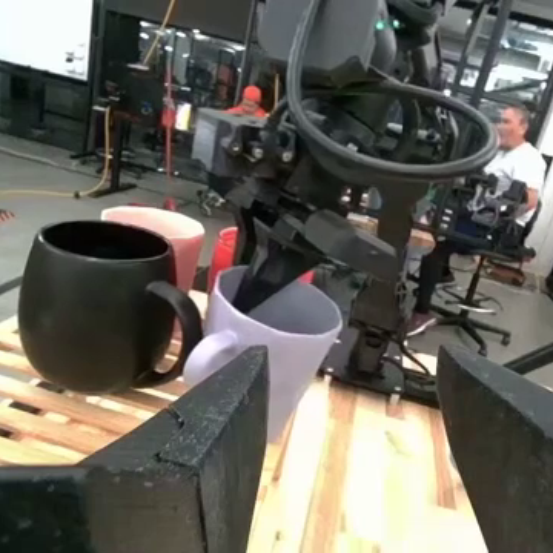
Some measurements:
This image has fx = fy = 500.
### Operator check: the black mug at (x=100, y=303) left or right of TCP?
left

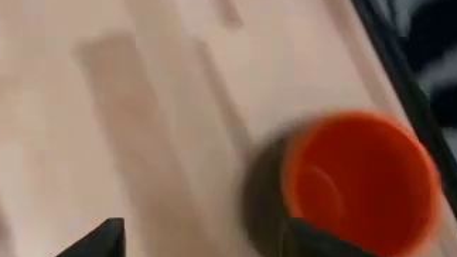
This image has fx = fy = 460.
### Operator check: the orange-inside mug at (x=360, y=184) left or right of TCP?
right

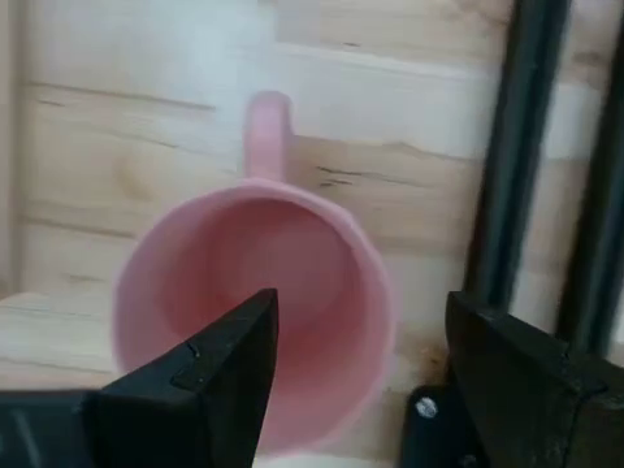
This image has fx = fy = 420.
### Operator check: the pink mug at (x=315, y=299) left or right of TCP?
left

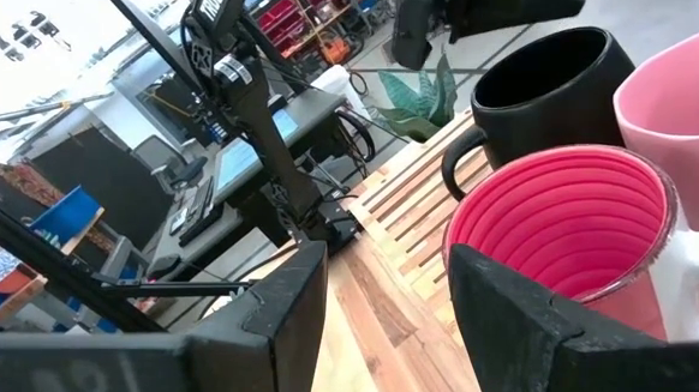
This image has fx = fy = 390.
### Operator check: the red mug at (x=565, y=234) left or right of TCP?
right

